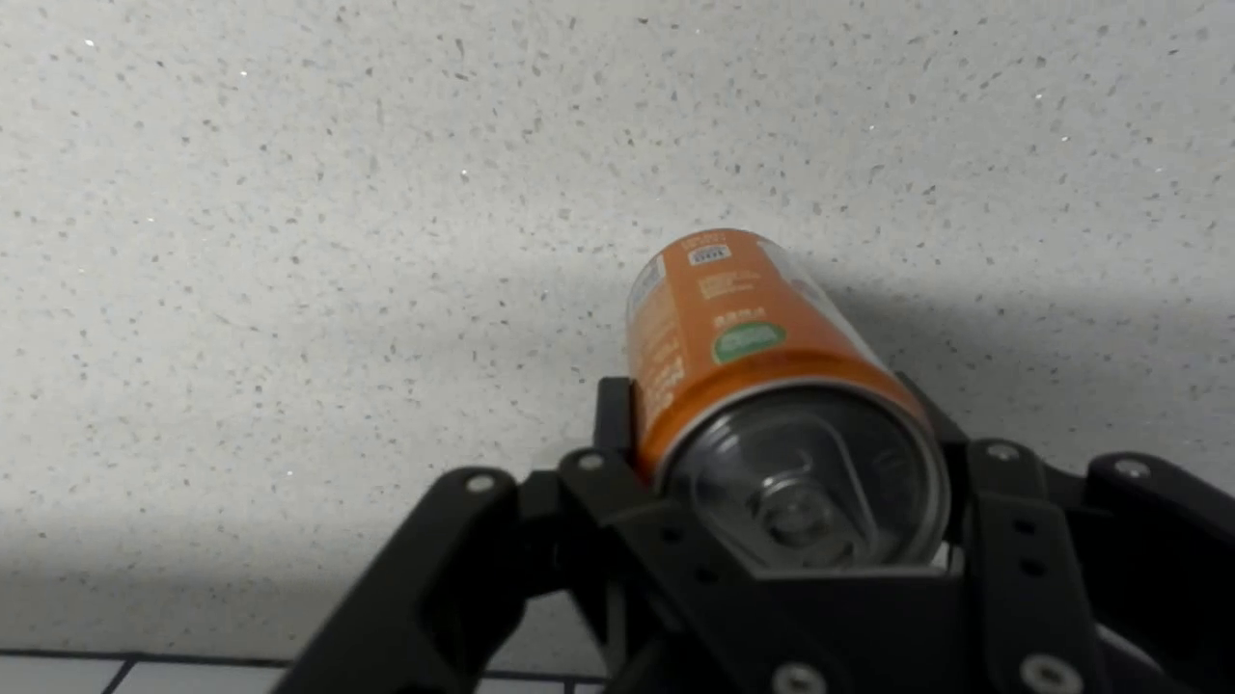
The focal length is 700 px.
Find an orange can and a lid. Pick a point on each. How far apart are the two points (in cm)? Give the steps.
Orange can: pixel (786, 440), depth: about 12.8 cm
Lid: pixel (808, 475), depth: about 12.9 cm
Difference across the image: about 0.8 cm
Depth difference = 12.9 - 12.8 = 0.1 cm
Total distance = sqrt(difference across the image^2 + depth difference^2) = sqrt(0.8^2 + 0.1^2) = 0.8 cm
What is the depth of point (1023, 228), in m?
0.24
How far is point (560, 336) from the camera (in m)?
0.26
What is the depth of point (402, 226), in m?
0.24
